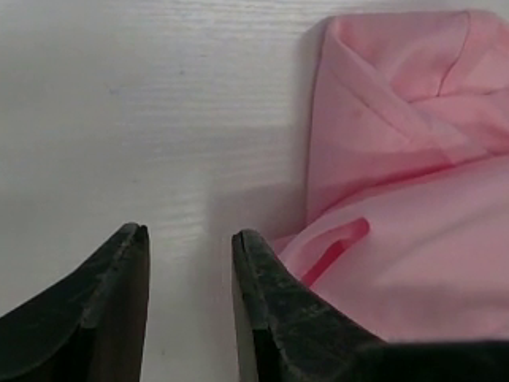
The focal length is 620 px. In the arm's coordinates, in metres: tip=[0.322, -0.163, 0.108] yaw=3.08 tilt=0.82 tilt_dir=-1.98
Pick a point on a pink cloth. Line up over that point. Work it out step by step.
Pink cloth: pixel (501, 191)
Going straight down, the gripper lands at: (113, 178)
Gap right in the image ~ 0.155 m
Gap up in the image ~ -0.008 m
Image right, in the arm's axes = (cos(yaw), sin(yaw)) = (cos(3.08), sin(3.08)) = (-0.998, 0.062)
Image up, in the arm's axes = (-sin(yaw), cos(yaw)) = (-0.062, -0.998)
Move = gap right * image right + gap up * image up = 0.155 * (-0.998, 0.062) + (-0.008) * (-0.062, -0.998) = (-0.154, 0.018) m
Target = tip + move = (0.322, -0.163) + (-0.154, 0.018) = (0.168, -0.145) m
Distance to move = sqrt((-0.154)**2 + 0.018**2) = 0.155 m
Already lined up (within 0.02 m)? 0.155 >= 0.02, so no
